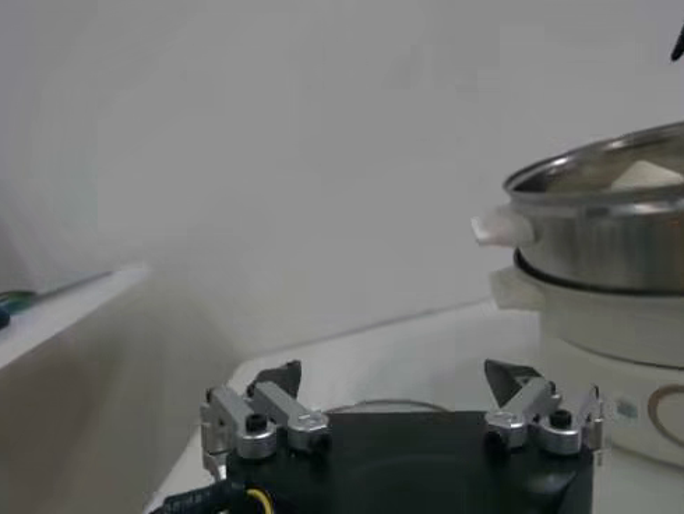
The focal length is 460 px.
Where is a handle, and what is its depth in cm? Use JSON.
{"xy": [503, 229], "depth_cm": 38.4}
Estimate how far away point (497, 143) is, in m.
0.691
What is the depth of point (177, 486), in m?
0.493
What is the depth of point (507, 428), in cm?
15.3
